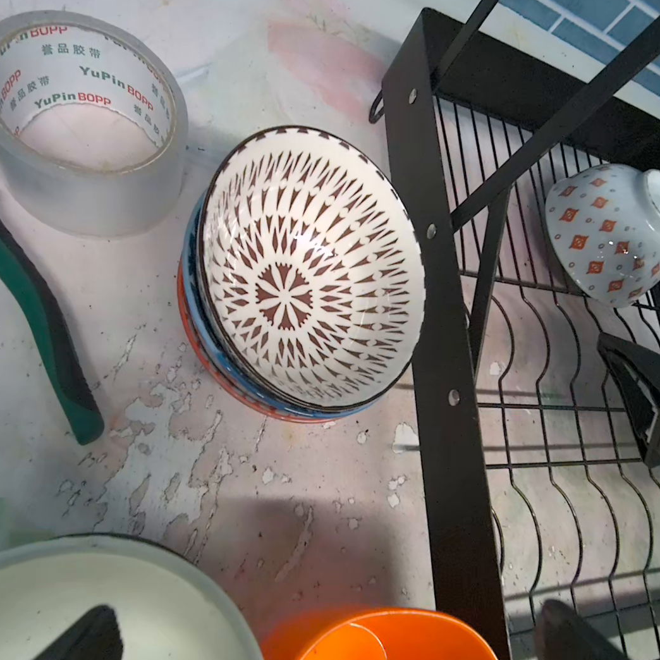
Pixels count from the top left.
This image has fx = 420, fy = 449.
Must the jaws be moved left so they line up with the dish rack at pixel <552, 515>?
no

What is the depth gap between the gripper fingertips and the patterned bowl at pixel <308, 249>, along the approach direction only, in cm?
The patterned bowl at pixel <308, 249> is 17.2 cm ahead.

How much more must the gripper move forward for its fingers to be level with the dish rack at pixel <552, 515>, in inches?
Around 6.7 in forward.

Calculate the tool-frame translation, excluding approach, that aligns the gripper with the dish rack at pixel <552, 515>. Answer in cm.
The in-plane displacement from the gripper axis to the dish rack at pixel <552, 515> amounts to 16.9 cm right and 13.5 cm down.

